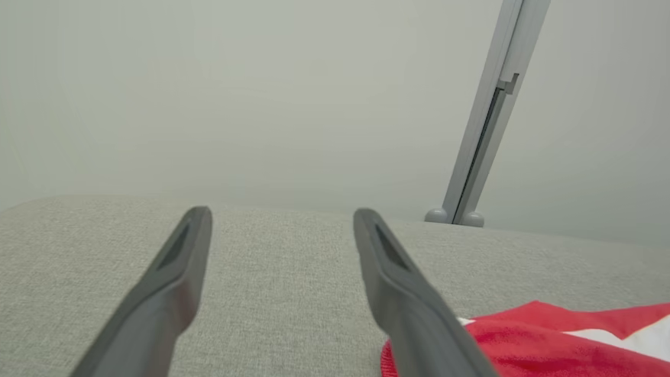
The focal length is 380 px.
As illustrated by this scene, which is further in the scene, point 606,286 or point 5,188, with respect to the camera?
point 5,188

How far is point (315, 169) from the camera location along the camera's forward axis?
70.6 centimetres

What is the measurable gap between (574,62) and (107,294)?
72.3cm

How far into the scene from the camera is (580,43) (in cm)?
62.1

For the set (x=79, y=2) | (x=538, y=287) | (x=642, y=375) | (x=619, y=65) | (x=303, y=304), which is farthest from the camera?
(x=619, y=65)

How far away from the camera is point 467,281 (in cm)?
33.2

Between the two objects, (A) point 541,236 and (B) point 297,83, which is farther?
(B) point 297,83

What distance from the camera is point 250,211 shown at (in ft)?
1.358

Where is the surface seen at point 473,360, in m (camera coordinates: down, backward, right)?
(0.029, -0.064, 0.023)

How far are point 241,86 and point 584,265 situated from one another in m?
0.538

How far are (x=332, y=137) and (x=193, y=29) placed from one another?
296 mm

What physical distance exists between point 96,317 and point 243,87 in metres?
0.477

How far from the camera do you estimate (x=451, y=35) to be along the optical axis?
61.2 centimetres

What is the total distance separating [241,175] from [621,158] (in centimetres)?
68.7

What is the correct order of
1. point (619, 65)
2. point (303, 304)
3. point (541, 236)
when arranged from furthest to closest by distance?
point (619, 65) → point (541, 236) → point (303, 304)

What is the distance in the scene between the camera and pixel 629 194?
29.00 inches

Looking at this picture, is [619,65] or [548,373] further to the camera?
[619,65]

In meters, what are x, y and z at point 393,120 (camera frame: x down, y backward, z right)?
(-0.117, -0.670, 0.101)

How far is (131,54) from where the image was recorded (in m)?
0.607

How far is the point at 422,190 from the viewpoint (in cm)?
73.1

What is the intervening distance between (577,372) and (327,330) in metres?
0.144

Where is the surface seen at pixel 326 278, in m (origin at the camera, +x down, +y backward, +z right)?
(0.076, -0.310, -0.007)

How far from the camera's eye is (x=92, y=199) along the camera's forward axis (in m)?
0.411
